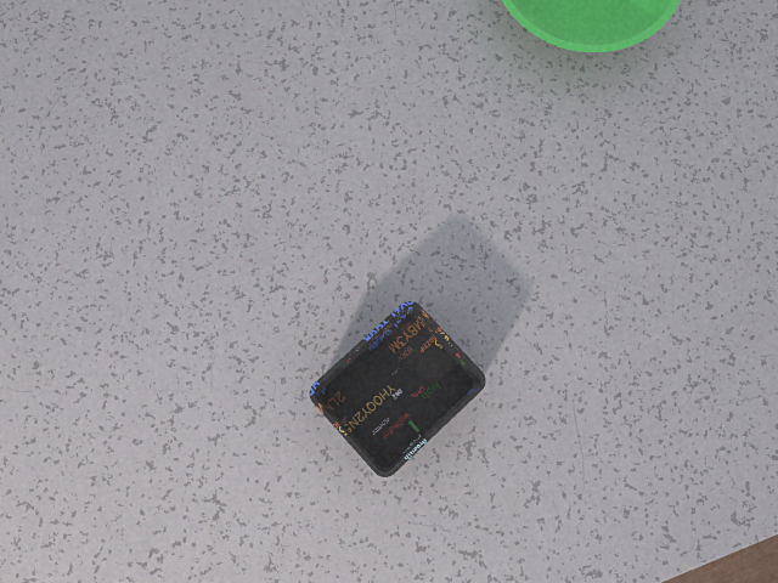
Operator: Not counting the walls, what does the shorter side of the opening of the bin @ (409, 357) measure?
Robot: About 2.3 inches.
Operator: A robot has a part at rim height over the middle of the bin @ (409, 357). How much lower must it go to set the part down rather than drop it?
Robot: About 1.2 inches.
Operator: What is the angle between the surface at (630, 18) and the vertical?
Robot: About 52 degrees.
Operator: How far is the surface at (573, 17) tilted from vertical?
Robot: About 88 degrees.
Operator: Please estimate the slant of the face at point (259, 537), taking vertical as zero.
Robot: About 90 degrees.
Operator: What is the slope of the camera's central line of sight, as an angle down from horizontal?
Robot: About 79 degrees.
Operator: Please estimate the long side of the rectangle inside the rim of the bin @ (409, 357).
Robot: About 2.9 inches.
